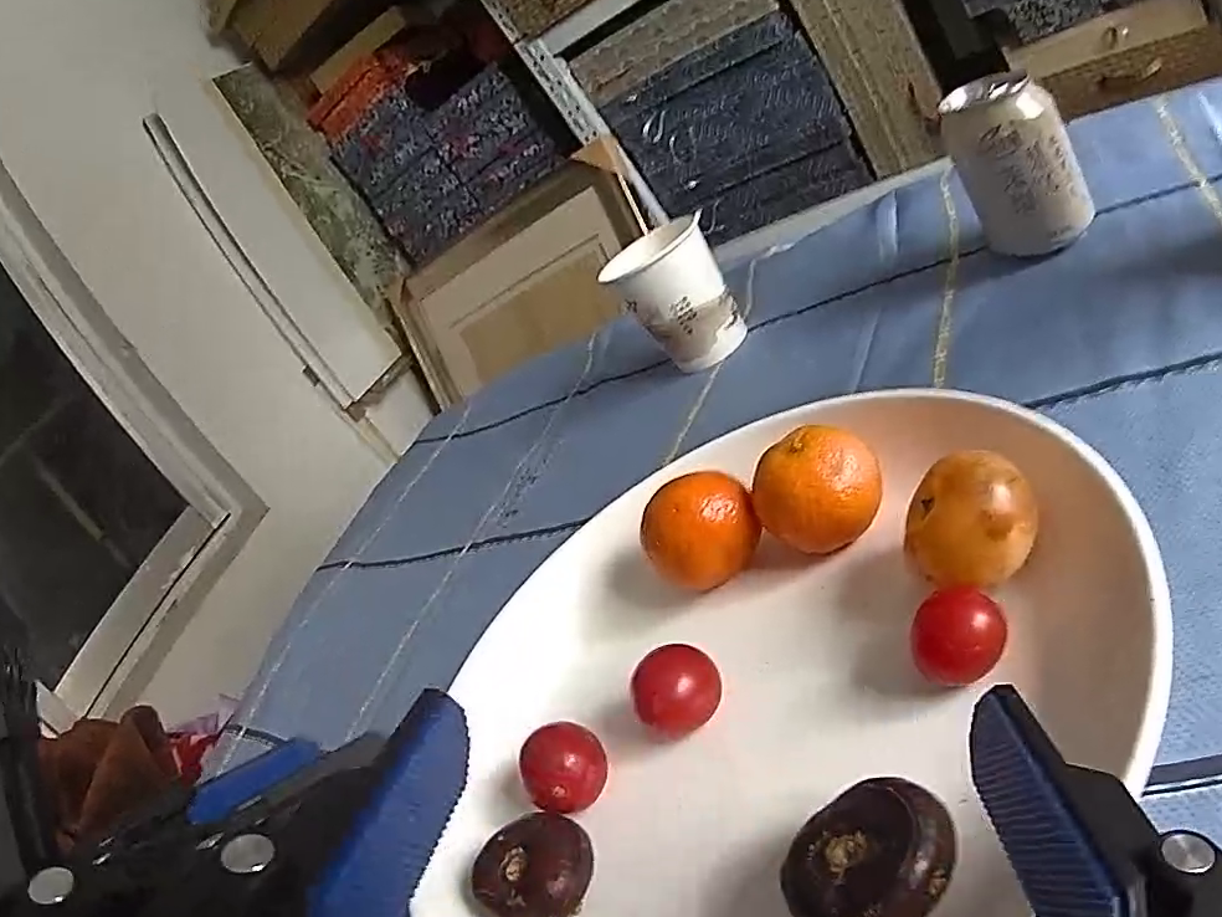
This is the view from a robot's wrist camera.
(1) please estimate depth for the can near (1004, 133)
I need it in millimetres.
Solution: about 327 mm
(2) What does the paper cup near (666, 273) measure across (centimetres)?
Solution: about 5.9 cm
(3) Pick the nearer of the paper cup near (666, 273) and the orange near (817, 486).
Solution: the orange
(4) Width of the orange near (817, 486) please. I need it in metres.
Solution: about 0.045 m
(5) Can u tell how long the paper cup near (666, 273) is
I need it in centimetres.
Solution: about 9.7 cm
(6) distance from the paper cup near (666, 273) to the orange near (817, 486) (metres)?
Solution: about 0.238 m
